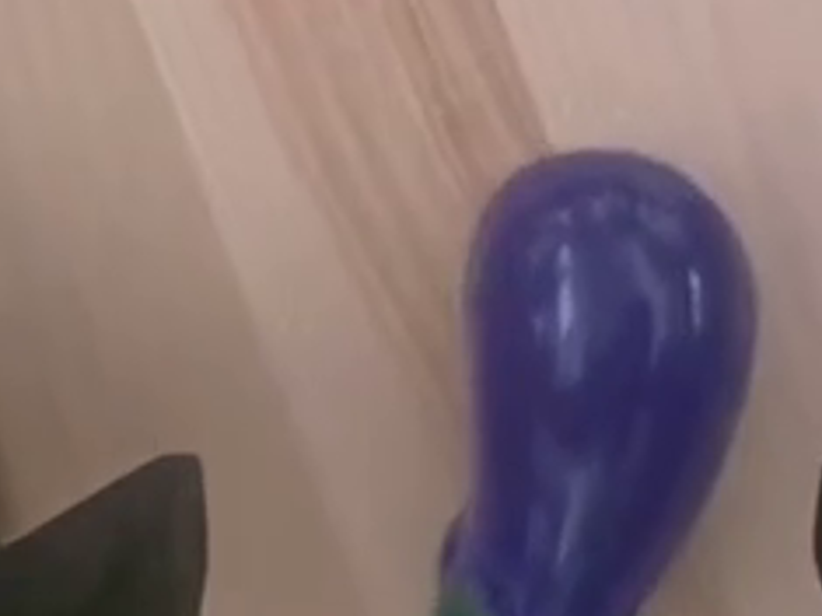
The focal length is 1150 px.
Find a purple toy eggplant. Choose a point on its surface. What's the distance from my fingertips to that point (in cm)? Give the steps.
Where the fingertips would meet: at (539, 516), depth ≈ 10.9 cm
Purple toy eggplant: at (610, 278), depth ≈ 12.8 cm
Ahead = object depth - fingertip depth = 12.8 - 10.9 = 1.9 cm
Right of the fingertips ≈ 1.0 cm
Down from the fingertips ≈ -2.3 cm
Straight-line distance = √(ahead² + right² + down²) = √(1.9² + 1.0² + (-2.3)²) = 3.1 cm
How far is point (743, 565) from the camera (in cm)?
15.9
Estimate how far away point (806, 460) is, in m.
0.16
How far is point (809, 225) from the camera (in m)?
0.15
